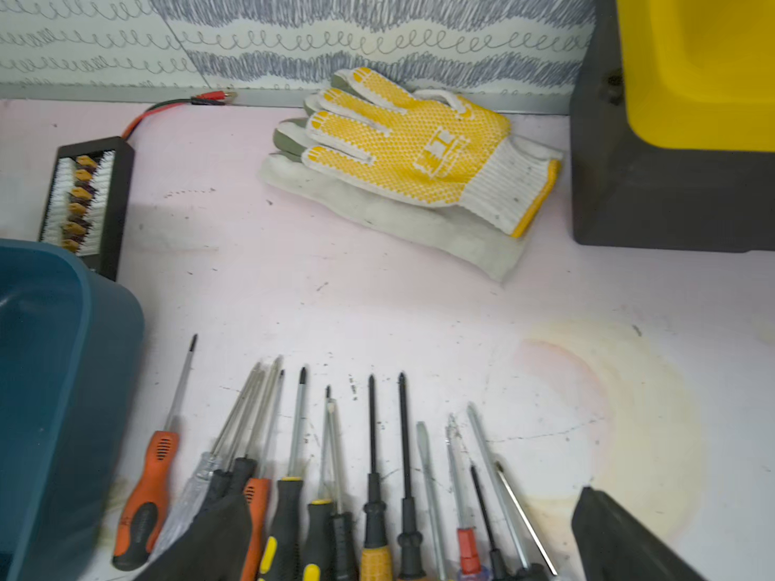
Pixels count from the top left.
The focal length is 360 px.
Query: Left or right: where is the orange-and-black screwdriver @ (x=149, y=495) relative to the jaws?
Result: left
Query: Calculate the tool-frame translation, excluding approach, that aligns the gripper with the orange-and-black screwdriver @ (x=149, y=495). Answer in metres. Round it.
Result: left: 0.18, then down: 0.13
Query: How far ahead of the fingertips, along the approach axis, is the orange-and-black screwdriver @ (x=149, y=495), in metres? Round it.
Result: 0.11
